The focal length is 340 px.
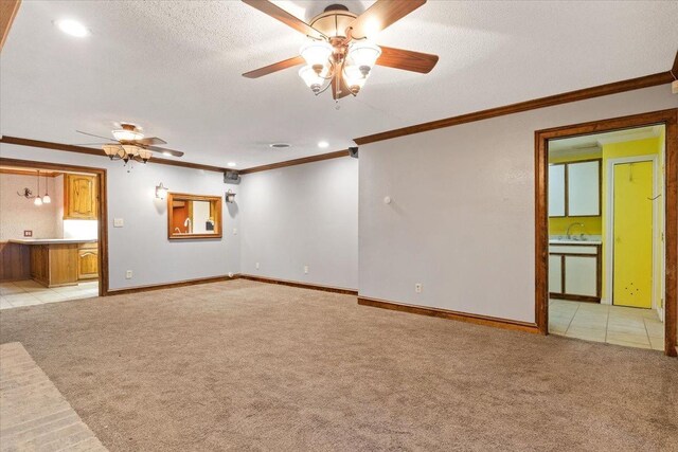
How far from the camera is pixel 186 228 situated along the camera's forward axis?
25.1ft

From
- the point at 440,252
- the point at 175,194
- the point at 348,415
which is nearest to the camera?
the point at 348,415

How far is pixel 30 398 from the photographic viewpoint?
235cm

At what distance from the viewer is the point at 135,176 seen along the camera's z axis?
245 inches

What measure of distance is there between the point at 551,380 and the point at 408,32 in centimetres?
274

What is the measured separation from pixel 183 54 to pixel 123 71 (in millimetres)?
694

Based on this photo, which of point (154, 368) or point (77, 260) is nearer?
point (154, 368)

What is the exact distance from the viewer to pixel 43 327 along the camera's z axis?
401cm

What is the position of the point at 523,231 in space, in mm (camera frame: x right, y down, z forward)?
(2041, 58, 3766)

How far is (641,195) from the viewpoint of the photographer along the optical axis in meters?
4.95

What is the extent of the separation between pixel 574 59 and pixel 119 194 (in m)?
6.67

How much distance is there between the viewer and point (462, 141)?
421 cm

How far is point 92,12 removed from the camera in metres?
2.06

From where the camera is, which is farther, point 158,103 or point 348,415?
point 158,103

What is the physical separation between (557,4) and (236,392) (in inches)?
127

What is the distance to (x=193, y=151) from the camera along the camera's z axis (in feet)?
19.6

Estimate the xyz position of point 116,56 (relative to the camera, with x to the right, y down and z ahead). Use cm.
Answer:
(-171, -130, 261)

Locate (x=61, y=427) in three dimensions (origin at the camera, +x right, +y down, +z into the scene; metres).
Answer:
(-1.63, 1.19, 2.01)

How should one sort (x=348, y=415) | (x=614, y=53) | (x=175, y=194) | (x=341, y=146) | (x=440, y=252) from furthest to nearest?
(x=175, y=194) → (x=341, y=146) → (x=440, y=252) → (x=614, y=53) → (x=348, y=415)

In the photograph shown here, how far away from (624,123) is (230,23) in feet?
11.7

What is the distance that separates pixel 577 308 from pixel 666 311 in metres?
1.95

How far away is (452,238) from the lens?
168 inches

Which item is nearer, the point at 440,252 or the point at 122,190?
the point at 440,252
